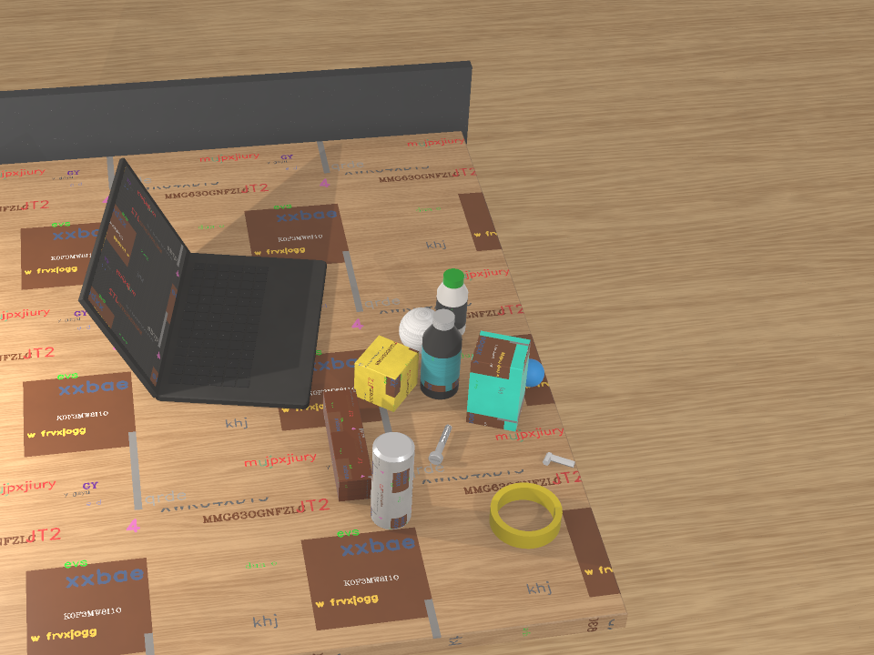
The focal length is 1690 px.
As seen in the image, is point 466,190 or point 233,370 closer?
point 233,370

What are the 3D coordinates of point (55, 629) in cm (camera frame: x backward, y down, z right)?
(-204.8, 36.6, -46.2)

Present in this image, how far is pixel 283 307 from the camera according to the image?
2.487 m

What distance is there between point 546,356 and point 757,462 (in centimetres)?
48.1

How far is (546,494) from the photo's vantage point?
2.218 metres

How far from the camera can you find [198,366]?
238.6 cm

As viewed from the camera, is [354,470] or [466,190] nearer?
[354,470]

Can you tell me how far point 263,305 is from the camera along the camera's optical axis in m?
2.489

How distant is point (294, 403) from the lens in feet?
7.678

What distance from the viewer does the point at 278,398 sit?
2.344m

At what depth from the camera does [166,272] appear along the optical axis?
2.474 meters

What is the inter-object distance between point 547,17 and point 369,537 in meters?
2.506

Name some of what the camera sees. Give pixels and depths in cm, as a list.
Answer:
- bolt (437,454): 227.0 cm
- can (391,480): 212.5 cm

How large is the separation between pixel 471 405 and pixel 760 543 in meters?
0.986

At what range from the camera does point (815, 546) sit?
3090 millimetres

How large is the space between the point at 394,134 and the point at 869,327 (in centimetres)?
125.5

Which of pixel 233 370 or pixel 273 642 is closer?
pixel 273 642

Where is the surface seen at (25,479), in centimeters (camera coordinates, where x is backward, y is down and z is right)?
(-222.6, 20.1, -54.2)
